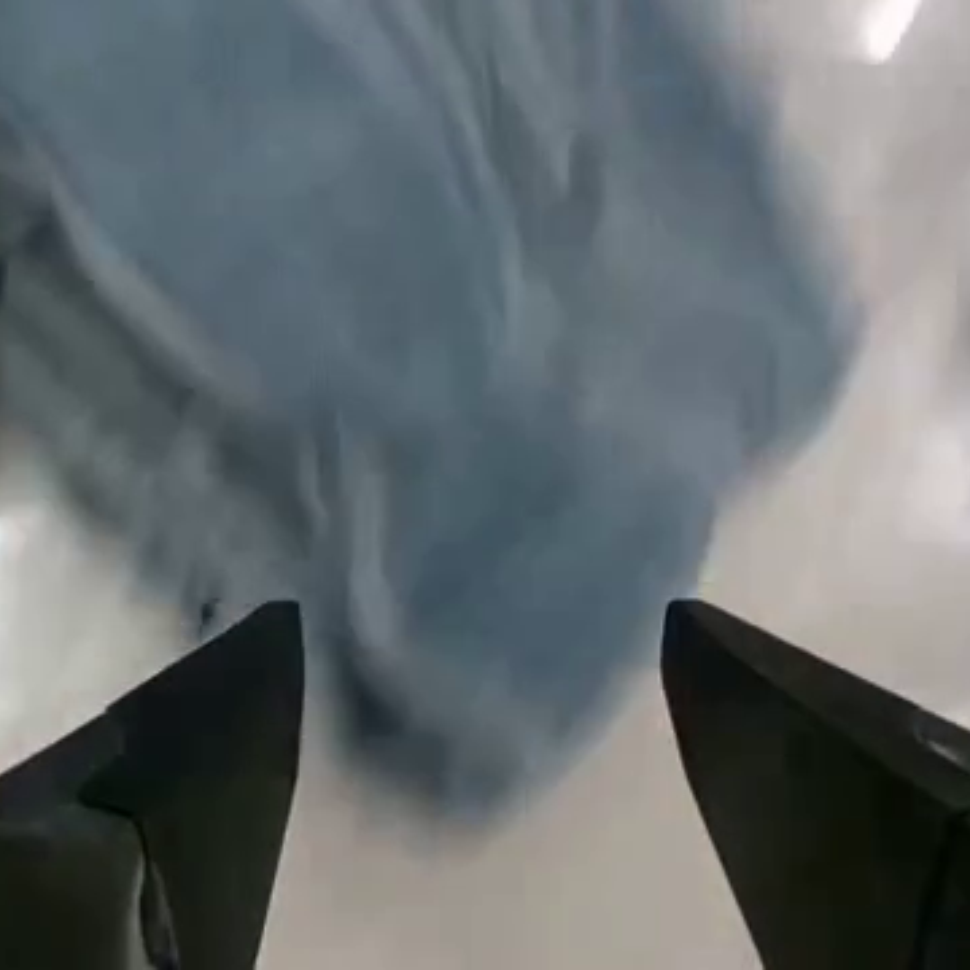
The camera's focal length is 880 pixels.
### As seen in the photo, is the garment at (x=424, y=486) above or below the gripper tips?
above

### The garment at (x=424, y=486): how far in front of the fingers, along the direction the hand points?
approx. 156 mm

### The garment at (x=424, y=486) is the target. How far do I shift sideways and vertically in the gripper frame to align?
left by 5 mm, then down by 34 mm

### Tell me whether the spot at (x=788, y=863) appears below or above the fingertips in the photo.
below

